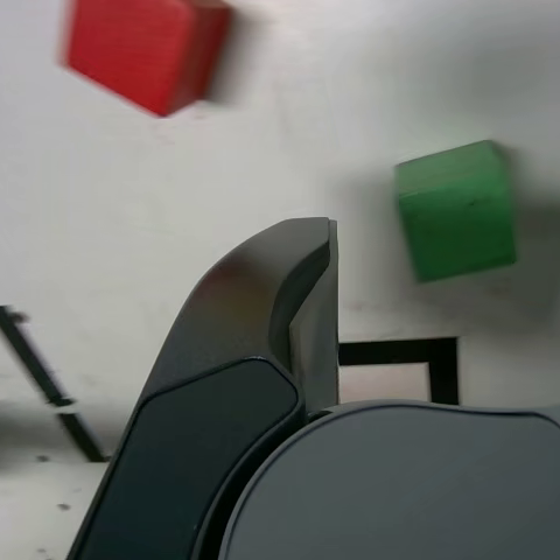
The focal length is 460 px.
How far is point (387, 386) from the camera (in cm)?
26.8
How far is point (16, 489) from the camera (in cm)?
39.2
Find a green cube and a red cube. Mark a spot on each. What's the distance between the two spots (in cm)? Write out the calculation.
Green cube: pixel (457, 210), depth ≈ 15.8 cm
Red cube: pixel (146, 48), depth ≈ 15.2 cm
Offset in the image plane ≈ 11.9 cm
Depth offset = 15.8 - 15.2 = 0.6 cm
Distance = sqrt(offset in the image plane^2 + depth offset^2) = sqrt(11.9^2 + 0.6^2) = 11.9 cm
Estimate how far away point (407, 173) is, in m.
0.181
